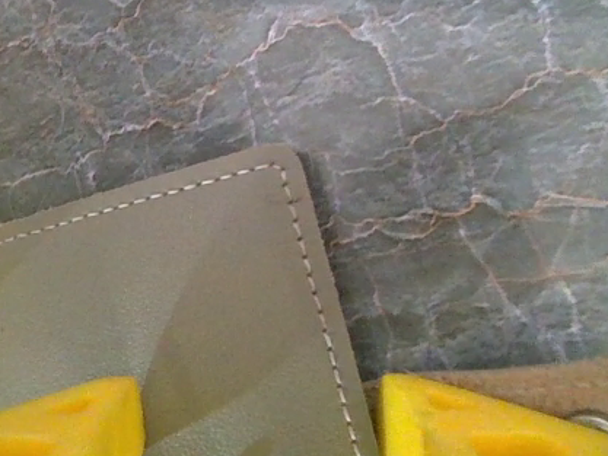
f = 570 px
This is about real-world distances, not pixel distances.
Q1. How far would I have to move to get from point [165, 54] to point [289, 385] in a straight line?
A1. 2.4 inches

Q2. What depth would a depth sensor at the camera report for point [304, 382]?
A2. 3.5 inches

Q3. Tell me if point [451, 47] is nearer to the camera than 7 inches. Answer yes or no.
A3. Yes

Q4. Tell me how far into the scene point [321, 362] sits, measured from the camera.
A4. 3.5 inches

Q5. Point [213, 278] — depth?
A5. 3.6 inches

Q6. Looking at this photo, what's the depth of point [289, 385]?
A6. 3.5 inches

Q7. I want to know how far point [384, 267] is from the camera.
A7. 3.8 inches

